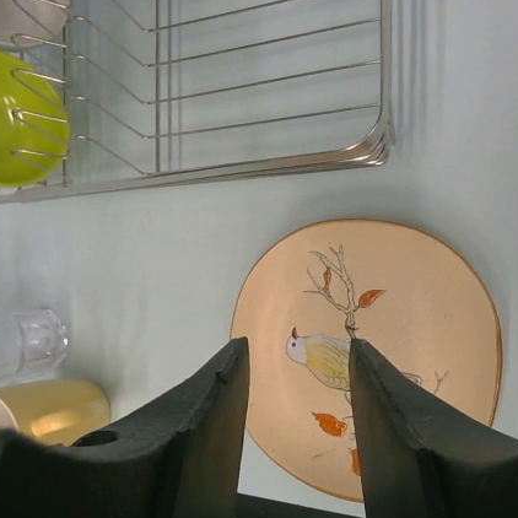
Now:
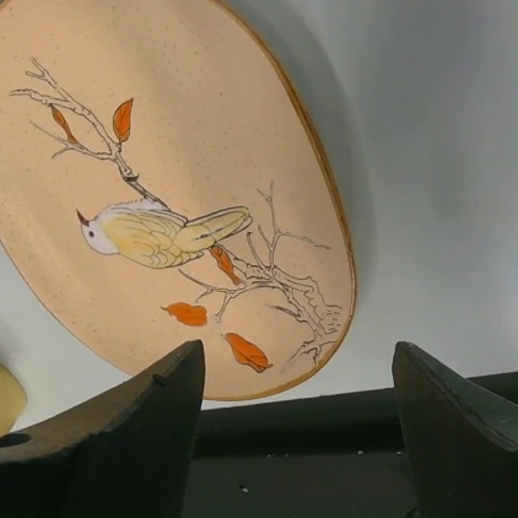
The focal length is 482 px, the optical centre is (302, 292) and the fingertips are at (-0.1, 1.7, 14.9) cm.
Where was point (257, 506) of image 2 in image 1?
out of view
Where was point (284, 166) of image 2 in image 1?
[462, 367]
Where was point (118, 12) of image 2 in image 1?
[414, 254]
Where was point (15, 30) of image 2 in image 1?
[348, 230]
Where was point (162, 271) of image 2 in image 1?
[330, 389]
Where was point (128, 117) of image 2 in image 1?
[375, 297]
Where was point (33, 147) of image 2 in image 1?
[296, 281]
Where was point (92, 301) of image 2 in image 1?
[262, 386]
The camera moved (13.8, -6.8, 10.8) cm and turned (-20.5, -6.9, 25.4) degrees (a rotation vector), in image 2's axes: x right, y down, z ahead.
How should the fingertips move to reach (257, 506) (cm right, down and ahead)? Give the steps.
Match in image 1: out of view, so can't triangulate
Estimated depth ≈ 34.9 cm
Right of the camera = (x - centre x) * depth / focal length = (257 - 302) * 34.9 / 482 = -3.3 cm
Down from the camera = (y - centre y) * depth / focal length = (506 - 292) * 34.9 / 482 = 15.5 cm
From the fingertips = (right, down, depth) - fingertips = (-3.3, 15.5, 34.9) - (-0.1, 1.7, 14.9) = (-3.2, 13.8, 20.0) cm
Between the fingers? no
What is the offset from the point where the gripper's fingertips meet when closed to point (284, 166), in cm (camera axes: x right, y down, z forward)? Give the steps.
Match in image 1: (462, 367)
Lens distortion: small
Without the rotation = (462, 367) rotated by (20.5, 6.9, -25.4) degrees = (514, 100)
Parallax in x = 514 - 284 = 230 px
Pixels from centre = 514 - 302 = 212 px
Depth = (focal length * move right - pixels from centre * move ahead) / parallax = (482 * 13.8 - 212 * 10.8) / 230 = (6651.6 - 2289.6) / 230 = 4362 / 230 = 19.0 cm
Right of the camera = (x - centre x) * depth / focal length = (284 - 302) * 19.0 / 482 = -0.7 cm
Down from the camera = (y - centre y) * depth / focal length = (166 - 292) * 19.0 / 482 = -5.0 cm
From the fingertips = (right, down, depth) - fingertips = (-0.7, -5.0, 19.0) - (-0.1, 1.7, 14.9) = (-0.6, -6.7, 4.1) cm
Between the fingers? no
